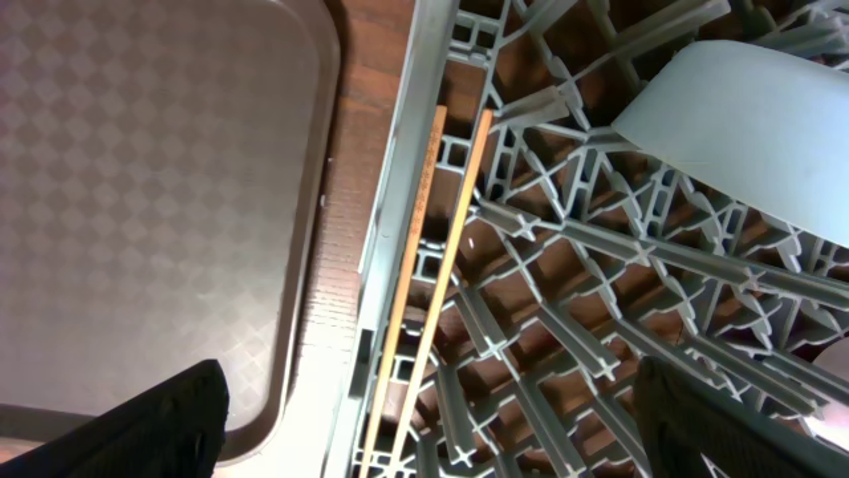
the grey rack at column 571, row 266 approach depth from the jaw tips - 17.3 cm
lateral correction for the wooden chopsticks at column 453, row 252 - Right
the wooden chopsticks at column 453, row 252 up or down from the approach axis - Down
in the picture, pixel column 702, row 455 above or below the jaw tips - Below
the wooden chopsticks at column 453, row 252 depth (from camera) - 25.0 cm
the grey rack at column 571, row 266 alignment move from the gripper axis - 9.6 cm to the right; 6.1 cm down
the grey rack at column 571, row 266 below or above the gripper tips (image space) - Above
